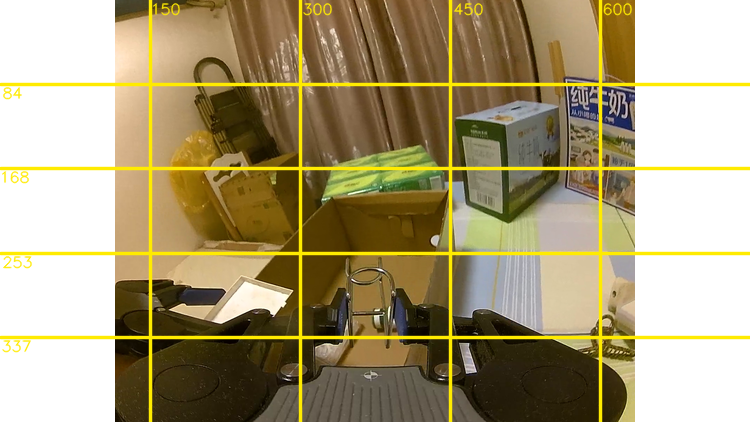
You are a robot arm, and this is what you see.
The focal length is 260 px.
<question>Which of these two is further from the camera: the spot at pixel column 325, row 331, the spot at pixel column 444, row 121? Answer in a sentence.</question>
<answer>Checking the spot at pixel column 325, row 331 against the spot at pixel column 444, row 121, the farther from the camera turns out to be the spot at pixel column 444, row 121.</answer>
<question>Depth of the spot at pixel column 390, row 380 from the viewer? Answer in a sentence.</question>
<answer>The spot at pixel column 390, row 380 lies at roughly 0.052 meters from the camera.</answer>
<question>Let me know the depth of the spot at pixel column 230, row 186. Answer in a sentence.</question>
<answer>The spot at pixel column 230, row 186 is at a depth of 1.195 meters.</answer>
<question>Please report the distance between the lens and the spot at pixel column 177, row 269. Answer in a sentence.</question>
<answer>Looking through the camera, the spot at pixel column 177, row 269 is about 1.240 meters away.</answer>
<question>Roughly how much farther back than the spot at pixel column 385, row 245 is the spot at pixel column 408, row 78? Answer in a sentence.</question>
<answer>Along the depth axis, the spot at pixel column 408, row 78 lies beyond the spot at pixel column 385, row 245 by 0.812 meters.</answer>
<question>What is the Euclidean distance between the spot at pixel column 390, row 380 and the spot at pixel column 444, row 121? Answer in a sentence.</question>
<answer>The segment joining the spot at pixel column 390, row 380 and the spot at pixel column 444, row 121 has a length of 1.533 meters.</answer>
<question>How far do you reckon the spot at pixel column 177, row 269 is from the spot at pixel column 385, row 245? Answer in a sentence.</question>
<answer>The spot at pixel column 385, row 245 lies at a distance from the spot at pixel column 177, row 269 of about 1.467 meters.</answer>
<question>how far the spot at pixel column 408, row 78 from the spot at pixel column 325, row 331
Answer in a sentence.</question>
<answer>Measured in 3D, the distance from the spot at pixel column 408, row 78 to the spot at pixel column 325, row 331 is 1.445 meters.</answer>
